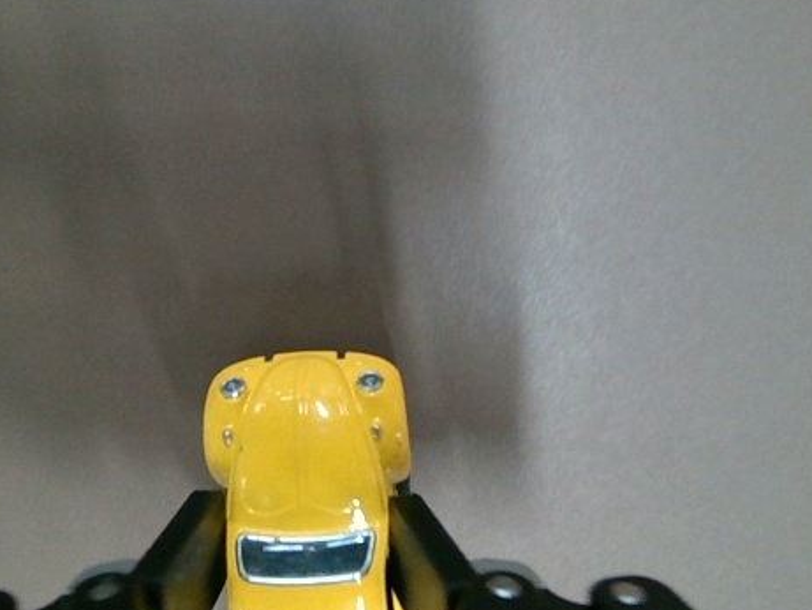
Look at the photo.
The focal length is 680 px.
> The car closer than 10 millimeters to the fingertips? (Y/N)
N
